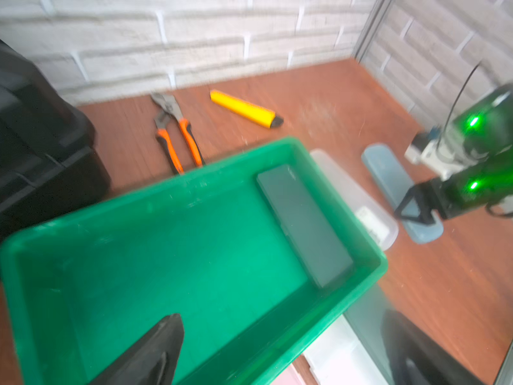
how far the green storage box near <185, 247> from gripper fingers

My estimate: 0.248 m.

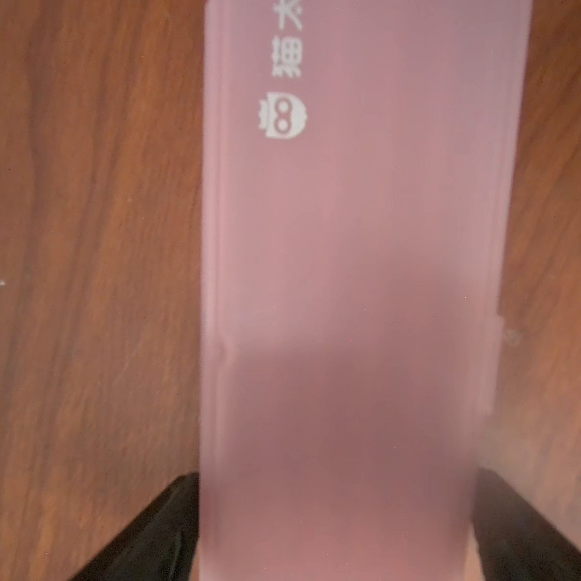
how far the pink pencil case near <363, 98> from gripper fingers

My estimate: 0.100 m.

